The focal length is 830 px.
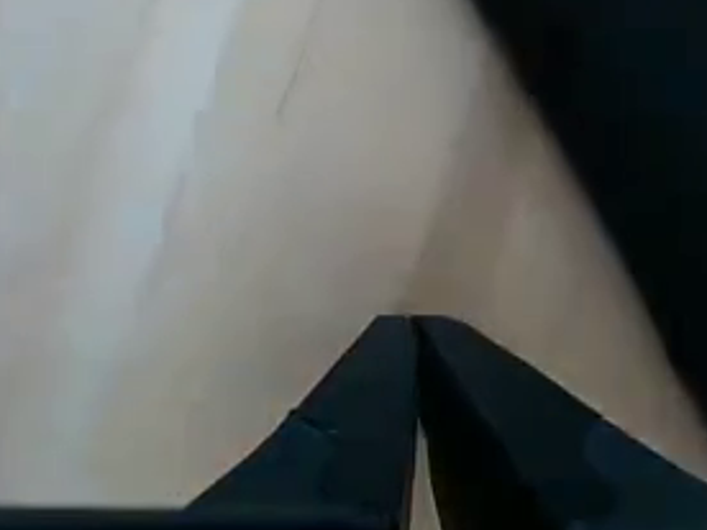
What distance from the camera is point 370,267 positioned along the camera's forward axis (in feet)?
0.33

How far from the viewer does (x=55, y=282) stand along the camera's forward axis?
0.10m

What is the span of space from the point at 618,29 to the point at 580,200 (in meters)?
0.02

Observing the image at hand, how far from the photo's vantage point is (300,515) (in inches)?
1.38

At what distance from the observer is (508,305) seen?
10.0 centimetres

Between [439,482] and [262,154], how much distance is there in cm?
4.3

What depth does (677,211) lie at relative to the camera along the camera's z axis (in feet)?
0.33

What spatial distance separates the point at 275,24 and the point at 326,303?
35 mm

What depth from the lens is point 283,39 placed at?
100mm

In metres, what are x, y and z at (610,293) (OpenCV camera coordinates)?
(0.031, 0.003, 0.100)

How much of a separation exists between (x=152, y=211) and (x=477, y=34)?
45mm

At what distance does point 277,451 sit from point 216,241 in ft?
0.13

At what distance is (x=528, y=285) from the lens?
3.91 inches

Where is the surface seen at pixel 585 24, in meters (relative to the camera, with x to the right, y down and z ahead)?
(0.028, -0.030, 0.100)

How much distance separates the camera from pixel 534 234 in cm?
9.9

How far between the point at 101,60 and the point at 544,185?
2.22 inches

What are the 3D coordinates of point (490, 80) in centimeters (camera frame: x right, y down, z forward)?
(1.7, -2.3, 10.0)

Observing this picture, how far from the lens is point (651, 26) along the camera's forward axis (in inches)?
3.95
